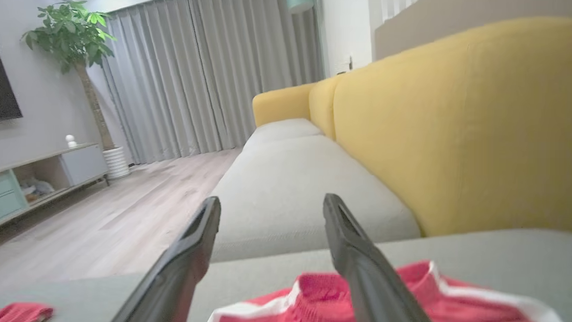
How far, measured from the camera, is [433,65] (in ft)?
1.761

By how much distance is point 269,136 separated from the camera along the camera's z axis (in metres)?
1.792

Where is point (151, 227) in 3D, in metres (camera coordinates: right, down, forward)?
(-0.807, 0.400, 1.458)

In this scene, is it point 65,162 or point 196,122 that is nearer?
point 65,162

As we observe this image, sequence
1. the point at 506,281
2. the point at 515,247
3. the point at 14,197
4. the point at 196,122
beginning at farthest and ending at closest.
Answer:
the point at 196,122 > the point at 14,197 > the point at 515,247 > the point at 506,281

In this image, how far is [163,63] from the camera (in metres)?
3.398

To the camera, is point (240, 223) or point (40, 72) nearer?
point (240, 223)

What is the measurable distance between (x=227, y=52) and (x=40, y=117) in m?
2.183

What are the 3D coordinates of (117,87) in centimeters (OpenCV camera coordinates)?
(-230.2, -100.4, 343.4)

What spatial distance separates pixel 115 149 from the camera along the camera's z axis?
2929 millimetres

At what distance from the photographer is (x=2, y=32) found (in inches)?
82.12

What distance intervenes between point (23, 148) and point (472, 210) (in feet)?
10.417

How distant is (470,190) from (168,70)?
3.722 meters

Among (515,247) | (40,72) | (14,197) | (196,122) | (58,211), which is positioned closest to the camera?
(515,247)

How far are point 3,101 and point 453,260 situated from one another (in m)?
3.106

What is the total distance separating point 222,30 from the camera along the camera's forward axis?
3342 mm

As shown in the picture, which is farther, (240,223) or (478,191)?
(240,223)

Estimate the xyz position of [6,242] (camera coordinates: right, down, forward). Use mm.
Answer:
(-1992, 570, 1586)

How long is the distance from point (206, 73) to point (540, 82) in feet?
11.534

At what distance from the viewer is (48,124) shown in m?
2.404

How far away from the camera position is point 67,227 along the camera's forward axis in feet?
5.517

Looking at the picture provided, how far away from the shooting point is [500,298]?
0.219 m

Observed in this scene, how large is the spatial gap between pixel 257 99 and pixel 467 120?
248.9 cm
